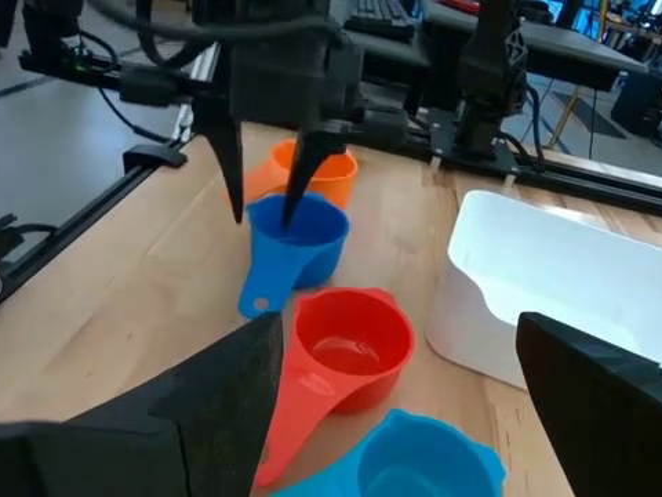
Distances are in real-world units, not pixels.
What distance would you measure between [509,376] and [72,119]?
2.66 metres

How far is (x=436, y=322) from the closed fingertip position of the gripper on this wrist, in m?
0.23

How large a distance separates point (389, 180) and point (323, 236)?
0.703 ft

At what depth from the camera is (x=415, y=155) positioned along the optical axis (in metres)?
0.62

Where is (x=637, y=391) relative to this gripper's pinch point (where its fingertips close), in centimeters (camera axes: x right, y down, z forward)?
(2.7, 0.2, -4.4)

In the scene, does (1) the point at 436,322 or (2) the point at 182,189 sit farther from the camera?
(2) the point at 182,189

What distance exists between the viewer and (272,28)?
233 millimetres

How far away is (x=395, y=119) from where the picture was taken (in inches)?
12.14

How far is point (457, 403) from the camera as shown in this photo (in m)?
0.29

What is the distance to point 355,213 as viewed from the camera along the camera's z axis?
0.48 meters

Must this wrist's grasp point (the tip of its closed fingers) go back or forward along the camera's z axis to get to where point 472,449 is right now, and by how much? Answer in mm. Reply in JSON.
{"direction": "forward", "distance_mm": 115}

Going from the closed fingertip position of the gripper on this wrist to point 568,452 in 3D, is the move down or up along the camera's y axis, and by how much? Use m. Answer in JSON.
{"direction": "down", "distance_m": 0.020}

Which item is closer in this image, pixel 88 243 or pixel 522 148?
pixel 88 243

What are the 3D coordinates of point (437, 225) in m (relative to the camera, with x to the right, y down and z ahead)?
(0.120, -0.025, 0.489)

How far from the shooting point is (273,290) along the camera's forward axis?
0.30 meters

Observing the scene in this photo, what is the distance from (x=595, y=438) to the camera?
74 mm

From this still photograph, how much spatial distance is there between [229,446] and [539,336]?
6.5 centimetres

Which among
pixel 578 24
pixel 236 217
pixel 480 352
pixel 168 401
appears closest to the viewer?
pixel 168 401

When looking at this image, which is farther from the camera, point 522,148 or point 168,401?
point 522,148

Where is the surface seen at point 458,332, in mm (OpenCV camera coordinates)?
(90, 59, 308)

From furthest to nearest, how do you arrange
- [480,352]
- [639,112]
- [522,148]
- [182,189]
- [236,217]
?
[639,112], [522,148], [182,189], [236,217], [480,352]

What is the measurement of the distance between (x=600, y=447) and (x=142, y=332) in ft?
0.95

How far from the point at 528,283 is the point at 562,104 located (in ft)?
13.88

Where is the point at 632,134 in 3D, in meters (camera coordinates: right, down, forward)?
(2.738, -1.034, 3.816)

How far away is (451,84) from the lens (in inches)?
35.33

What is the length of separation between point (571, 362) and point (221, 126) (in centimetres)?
26.8

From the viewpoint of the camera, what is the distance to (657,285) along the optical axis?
1.158ft
